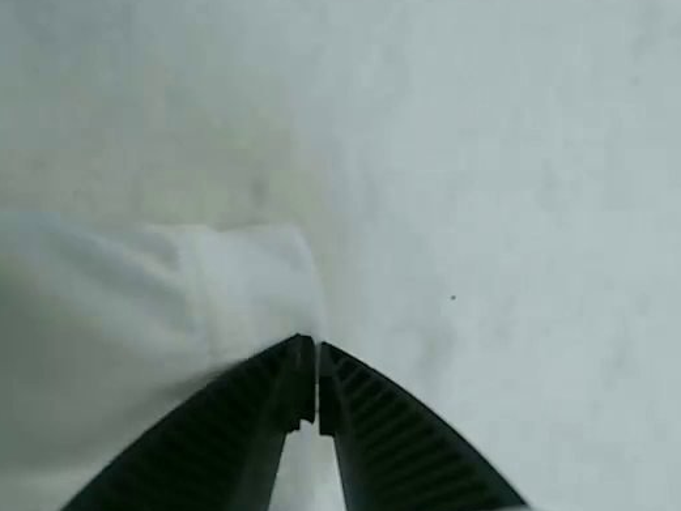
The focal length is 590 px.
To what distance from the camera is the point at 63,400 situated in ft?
0.410

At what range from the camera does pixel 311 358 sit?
4.90 inches

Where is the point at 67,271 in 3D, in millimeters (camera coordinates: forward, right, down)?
(119, -55, 3)

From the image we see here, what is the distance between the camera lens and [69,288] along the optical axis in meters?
0.120

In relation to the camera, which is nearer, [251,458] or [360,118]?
[251,458]

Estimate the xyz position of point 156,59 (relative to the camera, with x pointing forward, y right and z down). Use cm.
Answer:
(11.7, -3.6, -3.8)

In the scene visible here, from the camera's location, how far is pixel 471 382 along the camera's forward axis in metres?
0.128

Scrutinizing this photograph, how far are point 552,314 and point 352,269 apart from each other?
1.70 inches

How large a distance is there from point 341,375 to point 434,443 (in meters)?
0.026

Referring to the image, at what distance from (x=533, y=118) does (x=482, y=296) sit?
0.121ft

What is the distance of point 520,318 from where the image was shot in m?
0.124

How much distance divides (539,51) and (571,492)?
0.314 ft

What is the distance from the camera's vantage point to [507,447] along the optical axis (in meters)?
0.131

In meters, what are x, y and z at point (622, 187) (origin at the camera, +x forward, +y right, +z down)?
(0.118, 0.056, -0.014)

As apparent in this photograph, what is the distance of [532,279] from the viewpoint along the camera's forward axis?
12.2 centimetres

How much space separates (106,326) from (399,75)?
78 millimetres

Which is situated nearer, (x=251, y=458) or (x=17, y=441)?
(x=251, y=458)

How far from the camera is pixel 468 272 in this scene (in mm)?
123

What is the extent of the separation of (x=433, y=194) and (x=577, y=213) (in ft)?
0.096

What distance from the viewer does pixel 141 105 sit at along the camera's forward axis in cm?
11.9
